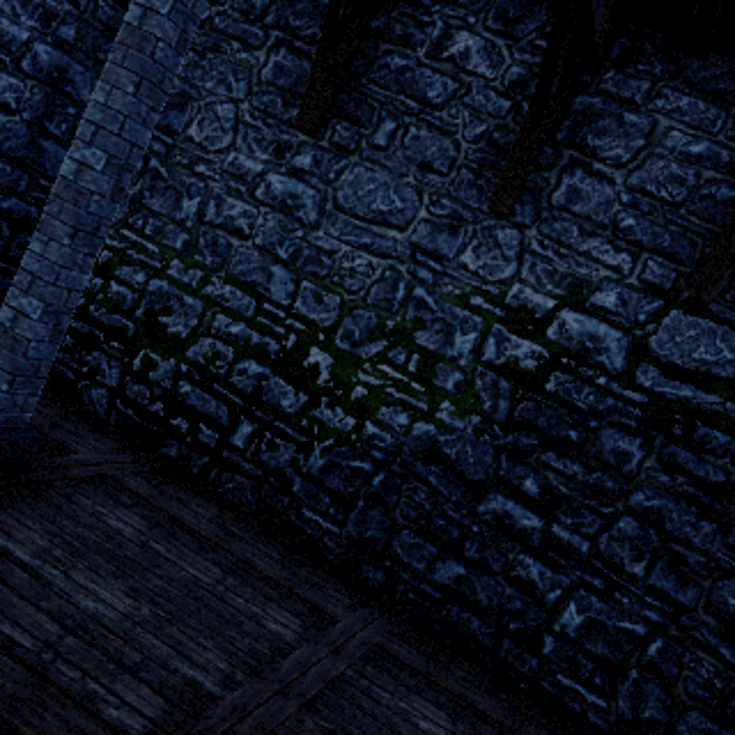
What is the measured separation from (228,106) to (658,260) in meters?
4.91

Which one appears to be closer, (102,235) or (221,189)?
(102,235)

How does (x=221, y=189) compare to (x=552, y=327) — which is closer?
(x=552, y=327)

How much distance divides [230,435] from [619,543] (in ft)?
13.8

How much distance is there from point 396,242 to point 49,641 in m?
4.89

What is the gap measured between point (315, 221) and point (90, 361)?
3.16 meters

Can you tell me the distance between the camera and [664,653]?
5.96 metres

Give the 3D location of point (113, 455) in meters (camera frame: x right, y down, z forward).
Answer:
(-2.52, 0.91, 7.55)

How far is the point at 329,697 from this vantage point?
196 inches

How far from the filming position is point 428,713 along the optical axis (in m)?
5.34

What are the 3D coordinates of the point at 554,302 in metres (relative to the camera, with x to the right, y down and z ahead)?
(1.82, -0.62, 7.02)

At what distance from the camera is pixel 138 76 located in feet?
18.7

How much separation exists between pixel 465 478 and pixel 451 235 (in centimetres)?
244

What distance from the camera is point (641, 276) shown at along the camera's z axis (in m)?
6.77

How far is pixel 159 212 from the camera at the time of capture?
8638 millimetres

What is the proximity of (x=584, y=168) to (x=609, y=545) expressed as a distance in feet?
11.7

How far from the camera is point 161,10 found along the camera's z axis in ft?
18.6

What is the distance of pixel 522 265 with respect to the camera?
7164 millimetres

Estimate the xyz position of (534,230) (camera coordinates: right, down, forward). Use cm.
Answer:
(164, -131, 715)

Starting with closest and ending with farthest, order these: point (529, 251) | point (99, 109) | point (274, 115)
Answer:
point (99, 109)
point (529, 251)
point (274, 115)

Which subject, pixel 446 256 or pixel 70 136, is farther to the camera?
pixel 70 136

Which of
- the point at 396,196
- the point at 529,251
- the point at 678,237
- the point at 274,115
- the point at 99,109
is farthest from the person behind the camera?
the point at 274,115

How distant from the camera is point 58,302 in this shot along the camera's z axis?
5935 millimetres
